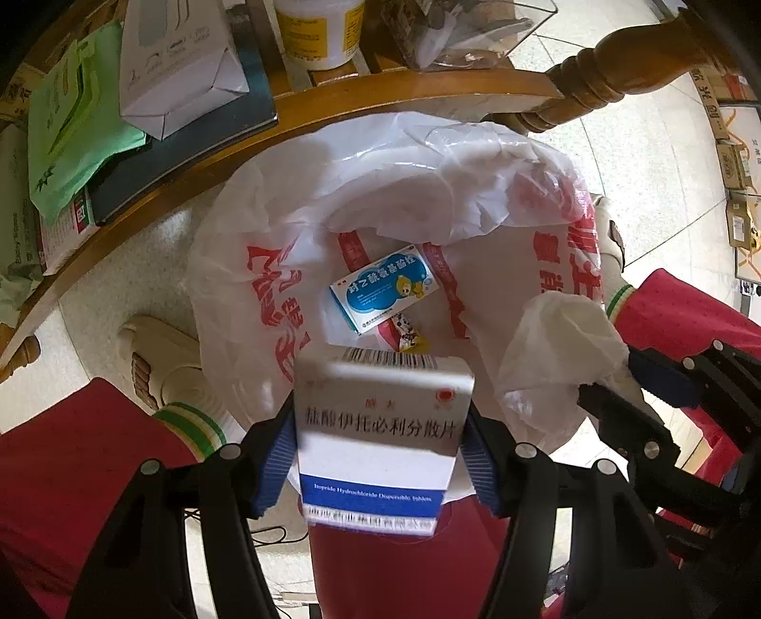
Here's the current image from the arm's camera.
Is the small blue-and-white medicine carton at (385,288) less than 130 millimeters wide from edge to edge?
Yes.
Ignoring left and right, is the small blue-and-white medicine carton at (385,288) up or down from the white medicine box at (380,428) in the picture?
Up.
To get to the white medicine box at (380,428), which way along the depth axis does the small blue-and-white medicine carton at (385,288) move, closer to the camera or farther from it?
Closer.
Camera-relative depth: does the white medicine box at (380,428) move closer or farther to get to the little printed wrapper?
Farther.
